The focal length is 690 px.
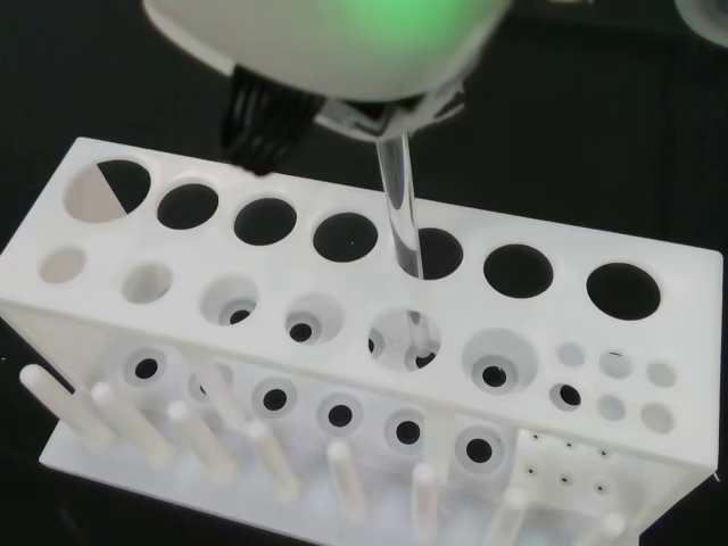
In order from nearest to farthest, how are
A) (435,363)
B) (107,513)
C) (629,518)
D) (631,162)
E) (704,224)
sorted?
(435,363) < (629,518) < (107,513) < (704,224) < (631,162)

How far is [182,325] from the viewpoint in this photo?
21.9cm

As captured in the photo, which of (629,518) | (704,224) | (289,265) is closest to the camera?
(289,265)

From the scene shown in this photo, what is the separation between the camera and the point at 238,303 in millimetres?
318

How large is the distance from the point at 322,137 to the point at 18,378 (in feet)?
0.620

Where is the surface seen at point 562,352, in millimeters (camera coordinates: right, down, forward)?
(58, 23, 207)

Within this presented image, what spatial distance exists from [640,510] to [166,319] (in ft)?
0.560

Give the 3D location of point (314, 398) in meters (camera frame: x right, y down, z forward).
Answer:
(-0.022, 0.053, 0.294)

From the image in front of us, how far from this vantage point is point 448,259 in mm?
241

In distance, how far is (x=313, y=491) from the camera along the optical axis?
0.273m

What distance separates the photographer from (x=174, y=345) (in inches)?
8.80

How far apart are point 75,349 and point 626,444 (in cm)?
20.8

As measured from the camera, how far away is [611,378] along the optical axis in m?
0.203

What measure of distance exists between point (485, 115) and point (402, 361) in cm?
15.4

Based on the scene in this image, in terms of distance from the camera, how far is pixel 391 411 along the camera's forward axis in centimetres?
28.8

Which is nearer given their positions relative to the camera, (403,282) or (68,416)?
(403,282)

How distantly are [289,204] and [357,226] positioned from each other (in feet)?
0.334

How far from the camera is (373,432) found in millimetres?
283

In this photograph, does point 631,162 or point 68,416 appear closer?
point 68,416

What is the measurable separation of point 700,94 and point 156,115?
0.972 ft

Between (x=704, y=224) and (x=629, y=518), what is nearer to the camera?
(x=629, y=518)

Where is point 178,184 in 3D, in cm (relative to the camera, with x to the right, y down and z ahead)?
(-6.8, -3.2, 25.0)

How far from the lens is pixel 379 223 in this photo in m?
0.234
